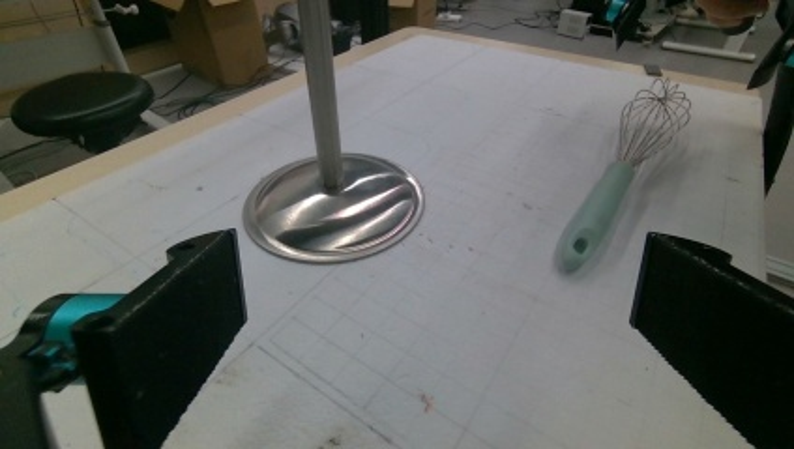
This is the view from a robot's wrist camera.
the pale green handle located at (588, 225) width, estimated	2.2 cm.
lens-to-pale green handle located at (588, 225) distance	28.3 cm.
true distance the pale green handle located at (588, 225) to the whisk located at (654, 116)	27.5 cm.
the whisk located at (654, 116) camera distance	46.5 cm.
